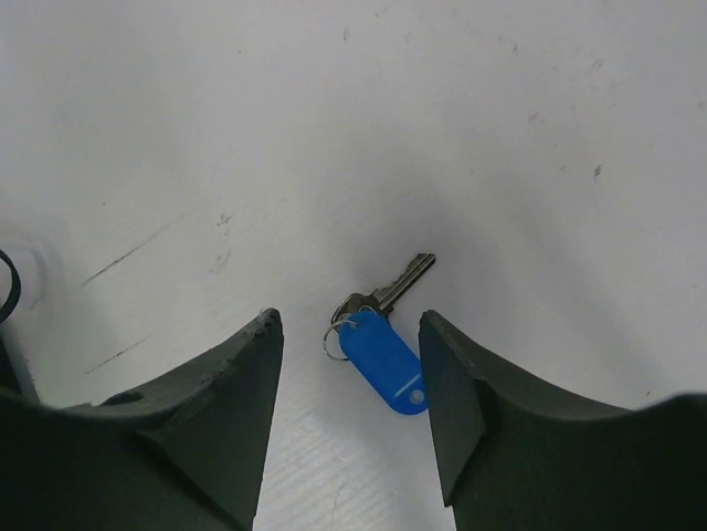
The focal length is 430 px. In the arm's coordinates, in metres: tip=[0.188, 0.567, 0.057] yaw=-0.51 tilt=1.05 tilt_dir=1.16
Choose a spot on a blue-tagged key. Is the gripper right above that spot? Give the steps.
Blue-tagged key: at (387, 362)
Going straight down, the gripper lands at: (364, 322)
Error right in the image ≈ 0.009 m
Error up in the image ≈ -0.017 m
Image right, in the arm's axes = (cos(yaw), sin(yaw)) = (cos(-0.51), sin(-0.51)) = (0.873, -0.488)
Image up, in the arm's axes = (-sin(yaw), cos(yaw)) = (0.488, 0.873)
Move = error right × image right + error up × image up = 0.009 × (0.873, -0.488) + (-0.017) × (0.488, 0.873) = (0.000, -0.019) m
Target = tip + move = (0.188, 0.567) + (0.000, -0.019) = (0.188, 0.548) m
Distance to move = √(0.000² + (-0.019)²) = 0.019 m
Lined up (within 0.02 m)? 0.019 < 0.02, so yes
